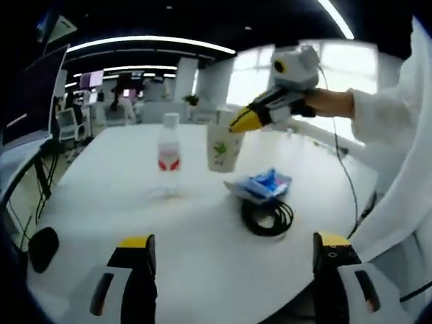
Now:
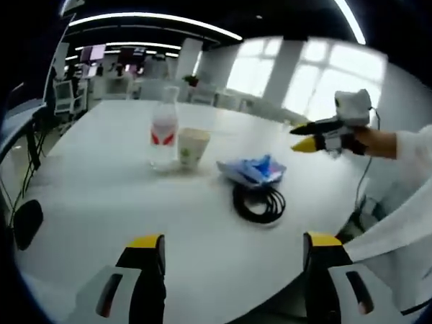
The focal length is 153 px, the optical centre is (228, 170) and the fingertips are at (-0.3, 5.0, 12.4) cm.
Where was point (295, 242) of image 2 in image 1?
[305, 250]
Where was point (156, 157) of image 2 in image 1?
[164, 182]
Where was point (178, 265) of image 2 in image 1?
[184, 282]
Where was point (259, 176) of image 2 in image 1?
[266, 191]
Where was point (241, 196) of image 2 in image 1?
[250, 213]
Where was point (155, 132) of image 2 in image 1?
[162, 157]
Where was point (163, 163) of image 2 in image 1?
[170, 187]
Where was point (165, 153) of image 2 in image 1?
[173, 178]
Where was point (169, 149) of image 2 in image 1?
[176, 174]
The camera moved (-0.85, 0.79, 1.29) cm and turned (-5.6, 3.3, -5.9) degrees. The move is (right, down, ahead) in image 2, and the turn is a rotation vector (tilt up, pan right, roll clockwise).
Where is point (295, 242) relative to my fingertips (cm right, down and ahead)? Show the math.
Match in image 1: (305, 250)
Lens distortion: too large to triangulate
Estimated depth ≈ 25.0 cm
Right of the camera ≈ 12.7 cm
Down from the camera ≈ 13.7 cm
From the fingertips = (right, down, depth) - fingertips = (12.7, 13.7, 25.0) - (-0.3, 5.0, 12.4) = (13.0, 8.7, 12.6) cm
Between the fingers? no
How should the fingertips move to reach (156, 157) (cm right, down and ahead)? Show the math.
Match in image 1: (164, 182)
Lens distortion: small
Corrected for the turn = (164, 182) rotated by (5.6, -3.3, 5.9) degrees = (153, 160)
Disparity in x = 153 - 156 = -3 px, too small to triangulate
Estimated depth ≈ 29.3 cm
Right of the camera ≈ -15.1 cm
Down from the camera ≈ -2.8 cm
From the fingertips = (right, down, depth) - fingertips = (-15.1, -2.8, 29.3) - (-0.3, 5.0, 12.4) = (-14.8, -7.8, 16.9) cm
Between the fingers? no
